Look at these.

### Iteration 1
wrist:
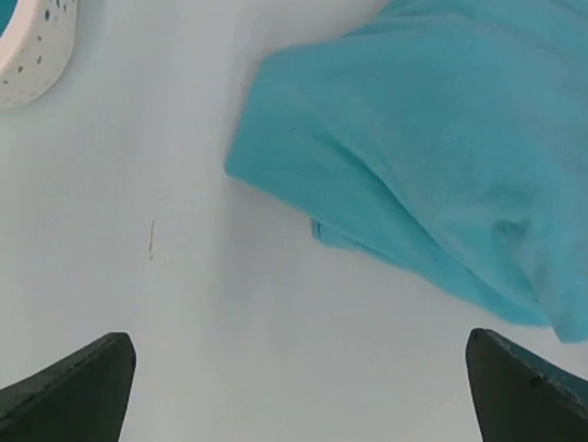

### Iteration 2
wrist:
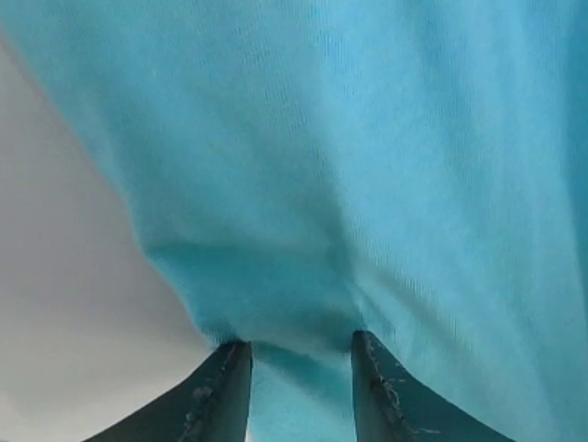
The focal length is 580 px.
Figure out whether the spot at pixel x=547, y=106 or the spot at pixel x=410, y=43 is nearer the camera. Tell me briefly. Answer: The spot at pixel x=410, y=43, it seems.
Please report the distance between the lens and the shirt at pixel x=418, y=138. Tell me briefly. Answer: The depth is 13.7cm.
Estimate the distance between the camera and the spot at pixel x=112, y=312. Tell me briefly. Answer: 13.2cm or so.
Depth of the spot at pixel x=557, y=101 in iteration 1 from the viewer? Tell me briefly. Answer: I'd estimate 28.2cm.
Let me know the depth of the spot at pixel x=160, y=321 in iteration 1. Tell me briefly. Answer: Around 36.2cm.
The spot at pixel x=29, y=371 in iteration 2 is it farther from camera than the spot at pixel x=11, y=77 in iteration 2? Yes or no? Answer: Yes.
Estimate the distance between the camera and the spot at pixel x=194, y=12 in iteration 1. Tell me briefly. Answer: 37.7cm, roughly.
